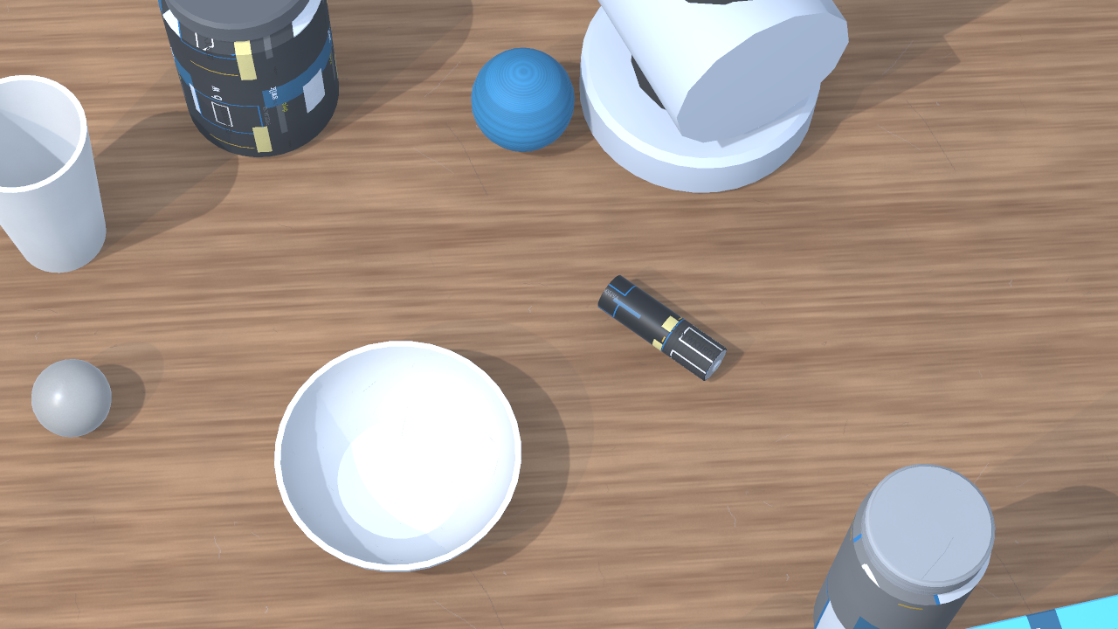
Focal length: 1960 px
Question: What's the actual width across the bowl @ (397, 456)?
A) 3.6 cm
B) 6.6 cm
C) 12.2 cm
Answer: C

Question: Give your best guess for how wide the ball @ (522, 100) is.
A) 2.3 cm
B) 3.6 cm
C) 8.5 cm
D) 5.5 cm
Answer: D

